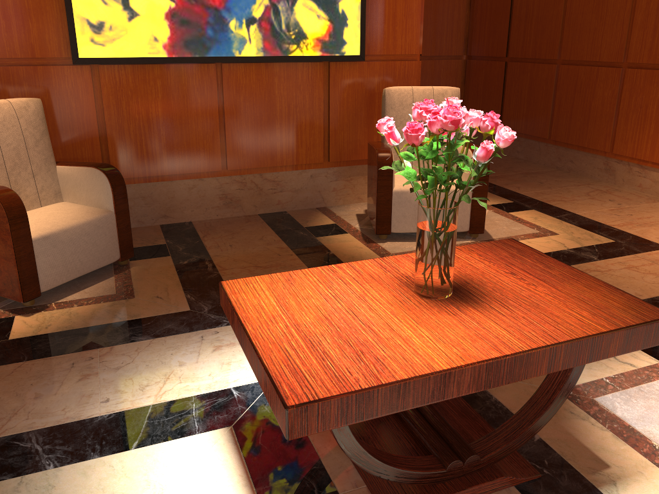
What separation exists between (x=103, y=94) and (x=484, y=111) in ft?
15.2

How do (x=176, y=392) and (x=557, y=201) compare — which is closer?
(x=176, y=392)

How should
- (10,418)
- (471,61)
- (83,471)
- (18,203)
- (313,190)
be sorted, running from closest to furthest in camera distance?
1. (83,471)
2. (10,418)
3. (18,203)
4. (313,190)
5. (471,61)

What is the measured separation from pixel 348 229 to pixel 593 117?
2915 millimetres

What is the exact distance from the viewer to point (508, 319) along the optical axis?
160cm

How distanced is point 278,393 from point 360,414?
0.19 meters

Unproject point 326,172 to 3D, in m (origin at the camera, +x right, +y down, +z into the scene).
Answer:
(-0.02, -0.41, 4.50)

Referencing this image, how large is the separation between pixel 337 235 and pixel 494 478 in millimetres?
2375

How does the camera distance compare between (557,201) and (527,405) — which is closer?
(527,405)

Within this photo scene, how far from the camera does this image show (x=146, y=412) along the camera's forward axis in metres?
2.06

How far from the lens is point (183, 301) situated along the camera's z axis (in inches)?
115

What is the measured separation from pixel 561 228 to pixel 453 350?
2.97 m

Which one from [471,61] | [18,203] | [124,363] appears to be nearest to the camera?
[124,363]

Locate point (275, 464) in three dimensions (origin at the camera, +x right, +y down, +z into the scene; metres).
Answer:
(-0.17, 0.76, 1.81)

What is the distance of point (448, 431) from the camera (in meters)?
1.79

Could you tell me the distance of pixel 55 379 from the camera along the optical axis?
7.40 ft

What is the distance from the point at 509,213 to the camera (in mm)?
4425

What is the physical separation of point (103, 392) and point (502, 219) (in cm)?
309

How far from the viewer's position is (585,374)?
7.54 ft

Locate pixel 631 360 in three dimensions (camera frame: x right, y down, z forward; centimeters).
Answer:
(127, 57, 239)

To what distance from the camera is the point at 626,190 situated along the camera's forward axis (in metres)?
5.09

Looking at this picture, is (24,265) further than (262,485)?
Yes

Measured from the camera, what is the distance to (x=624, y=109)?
505 centimetres
